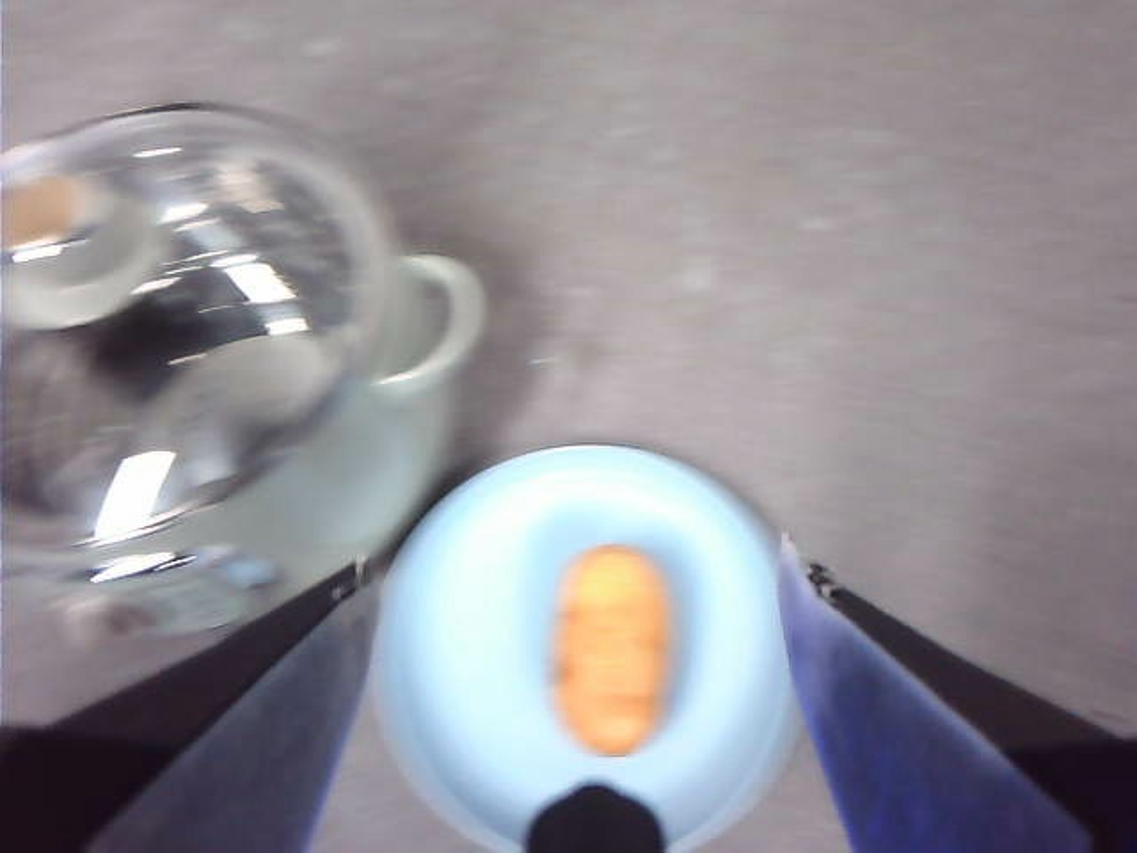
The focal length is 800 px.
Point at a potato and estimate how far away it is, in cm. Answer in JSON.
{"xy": [613, 645], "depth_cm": 34.7}
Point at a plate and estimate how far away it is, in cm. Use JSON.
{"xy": [464, 660], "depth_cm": 40.2}
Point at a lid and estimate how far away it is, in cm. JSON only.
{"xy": [162, 340], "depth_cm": 46.8}
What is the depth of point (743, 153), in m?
0.550
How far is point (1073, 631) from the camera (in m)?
0.391
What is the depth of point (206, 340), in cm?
48.2
